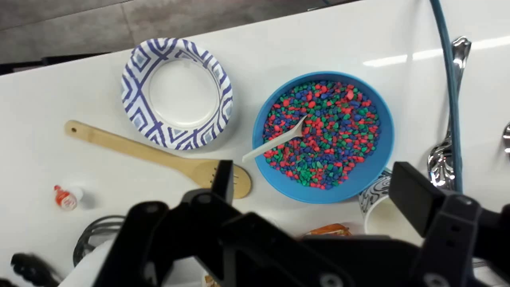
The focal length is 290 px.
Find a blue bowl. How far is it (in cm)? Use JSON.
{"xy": [367, 170], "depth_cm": 38.7}
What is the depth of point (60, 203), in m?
0.47
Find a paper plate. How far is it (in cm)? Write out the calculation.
Pixel: (177, 97)
Endpoints: (121, 94), (232, 94)
Apparent span = 232 - 121 = 111 px
Real span ≈ 14.9 cm
Depth = focal length * real span / apparent span = 290 * 14.9 / 111 = 38.9 cm
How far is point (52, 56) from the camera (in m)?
1.29
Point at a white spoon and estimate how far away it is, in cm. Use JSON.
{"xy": [295, 132], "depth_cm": 39.1}
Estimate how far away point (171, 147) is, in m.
0.41
